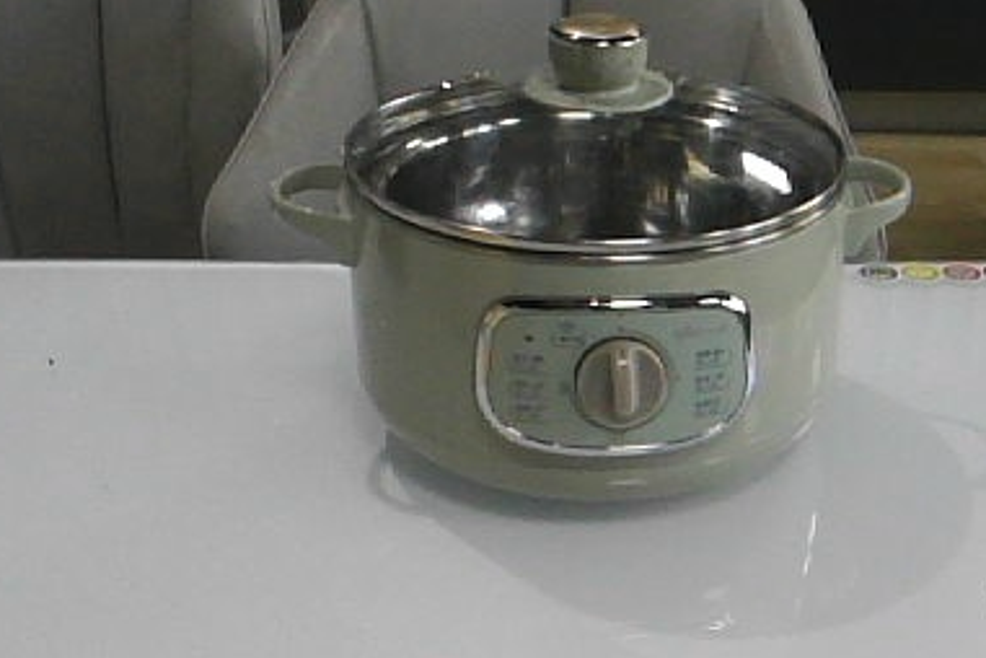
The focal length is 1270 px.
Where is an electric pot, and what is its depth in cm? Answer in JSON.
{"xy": [596, 249], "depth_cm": 51.8}
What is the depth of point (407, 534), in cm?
59.3
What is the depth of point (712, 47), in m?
0.923
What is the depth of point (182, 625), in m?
0.536
